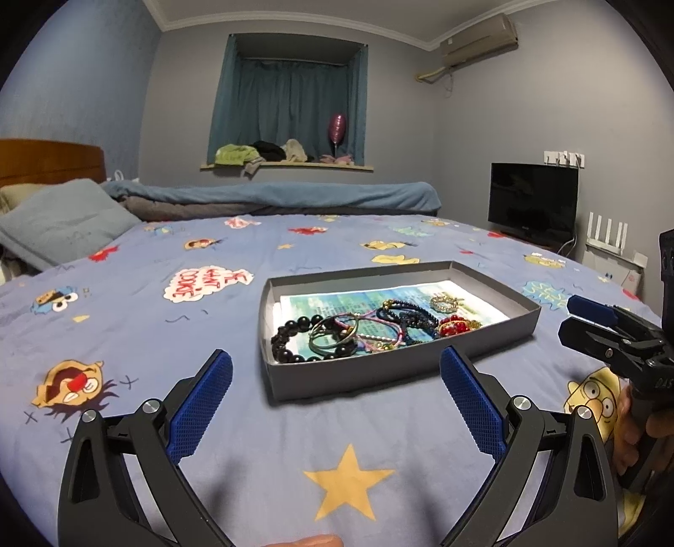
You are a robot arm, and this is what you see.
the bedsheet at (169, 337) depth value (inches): 9.5
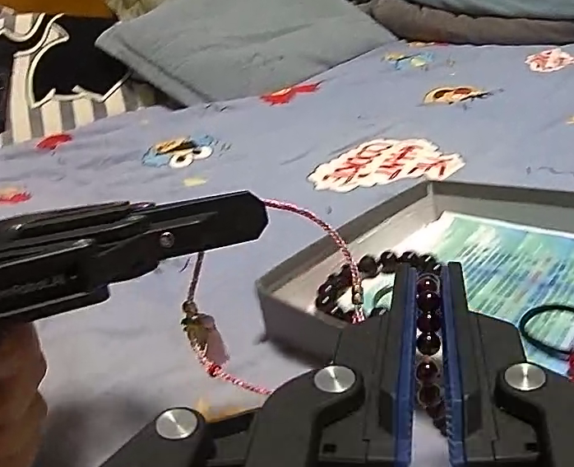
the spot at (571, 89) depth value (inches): 26.8
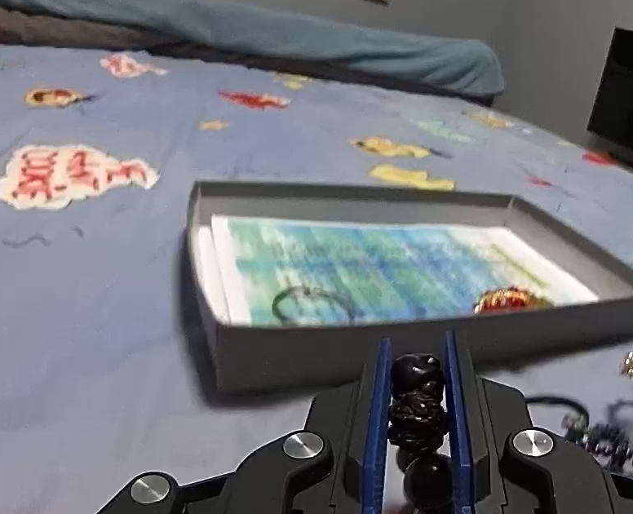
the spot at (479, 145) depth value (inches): 32.2
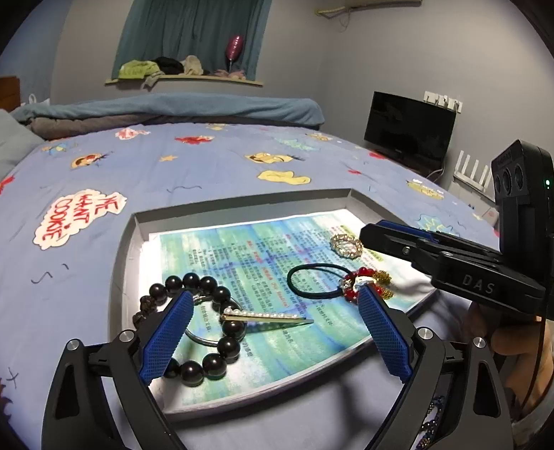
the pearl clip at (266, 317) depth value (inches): 5.6
